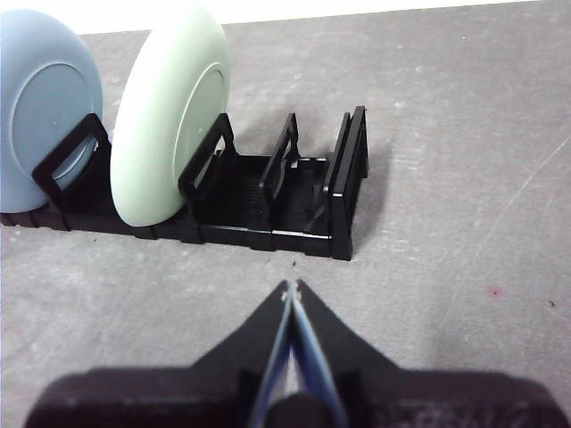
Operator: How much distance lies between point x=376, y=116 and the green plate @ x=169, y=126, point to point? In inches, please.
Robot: 10.8 in
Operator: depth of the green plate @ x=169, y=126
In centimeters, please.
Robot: Close to 29.1 cm.
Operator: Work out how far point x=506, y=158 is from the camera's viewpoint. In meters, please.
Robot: Somewhere near 0.395 m.
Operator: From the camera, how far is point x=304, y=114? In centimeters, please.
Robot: It's 51.4 cm away.
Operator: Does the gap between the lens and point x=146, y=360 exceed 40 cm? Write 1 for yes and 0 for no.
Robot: 0
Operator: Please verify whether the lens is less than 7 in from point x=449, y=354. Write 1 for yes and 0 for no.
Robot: 0
